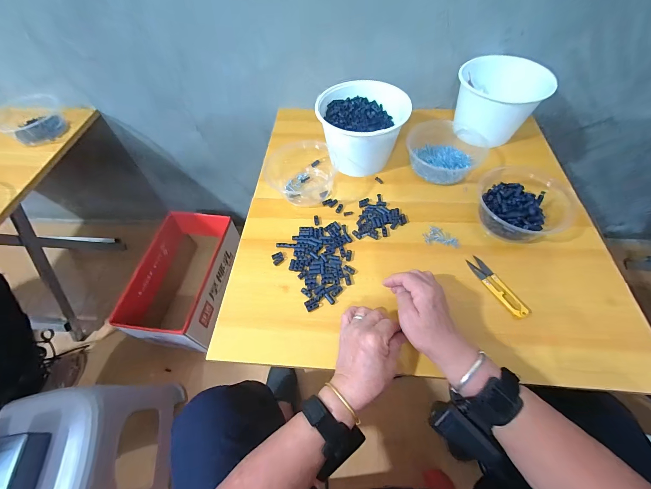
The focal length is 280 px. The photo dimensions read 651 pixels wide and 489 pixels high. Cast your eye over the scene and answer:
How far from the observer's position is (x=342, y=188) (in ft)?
1.731

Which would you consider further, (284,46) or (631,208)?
(631,208)

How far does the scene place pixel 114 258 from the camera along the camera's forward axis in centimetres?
106.8

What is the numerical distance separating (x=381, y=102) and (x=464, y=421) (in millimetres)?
517

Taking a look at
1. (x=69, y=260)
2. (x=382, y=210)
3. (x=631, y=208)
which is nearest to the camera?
(x=382, y=210)

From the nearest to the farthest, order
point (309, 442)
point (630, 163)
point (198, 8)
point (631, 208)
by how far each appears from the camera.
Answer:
point (309, 442)
point (198, 8)
point (630, 163)
point (631, 208)

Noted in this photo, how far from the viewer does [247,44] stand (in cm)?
58.8

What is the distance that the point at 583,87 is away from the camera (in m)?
0.553

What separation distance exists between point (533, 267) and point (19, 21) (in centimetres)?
107.8

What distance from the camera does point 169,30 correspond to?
56.4 cm

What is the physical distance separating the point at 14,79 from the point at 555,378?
1.248 meters

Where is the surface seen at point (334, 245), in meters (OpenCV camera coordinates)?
(0.014, 0.001, 0.458)

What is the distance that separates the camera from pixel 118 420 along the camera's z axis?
0.535 m

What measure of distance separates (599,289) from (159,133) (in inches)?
38.47

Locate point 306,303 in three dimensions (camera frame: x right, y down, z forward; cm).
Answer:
(-2.8, 8.5, 40.4)

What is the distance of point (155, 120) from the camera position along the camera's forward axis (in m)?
0.721

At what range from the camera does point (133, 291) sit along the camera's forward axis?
76.0 centimetres

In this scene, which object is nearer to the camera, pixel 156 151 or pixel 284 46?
pixel 284 46

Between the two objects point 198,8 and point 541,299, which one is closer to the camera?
point 541,299

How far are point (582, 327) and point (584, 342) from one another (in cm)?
2.0

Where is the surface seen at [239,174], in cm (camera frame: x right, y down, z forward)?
(-26.5, -21.5, 85.9)

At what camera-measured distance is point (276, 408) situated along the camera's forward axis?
2.023ft

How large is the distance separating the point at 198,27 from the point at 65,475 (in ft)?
2.786
